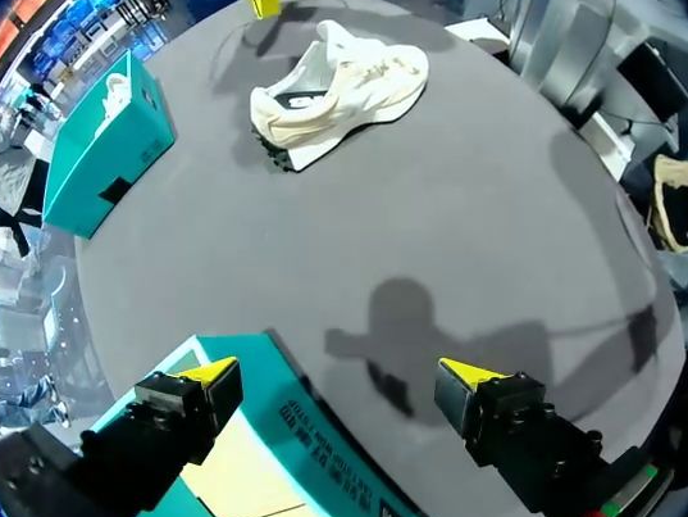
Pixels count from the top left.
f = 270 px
Prompt: Is the surface at (278, 372) or is the surface at (365, 100) the farther one from the camera?
Response: the surface at (365, 100)

Prompt: Let me know the depth of the surface at (200, 314). Give it in inches.
Response: 12.8 inches

Prompt: distance from camera to the surface at (279, 257)? Give it in inches.
Response: 13.0 inches

Prompt: In this image, is the surface at (414, 42) over 30 inches away from the camera? Reply YES or NO.
Response: NO

Prompt: Could you estimate how far the surface at (486, 320) is from the camera? Give it in inches.
Response: 11.0 inches

Prompt: Camera distance of the surface at (409, 81)? Give it in inches.
Response: 12.5 inches

Prompt: Estimate how far the surface at (200, 314) lies from the surface at (278, 372) in the physical scene. Give it in inches.
Response: 5.8 inches

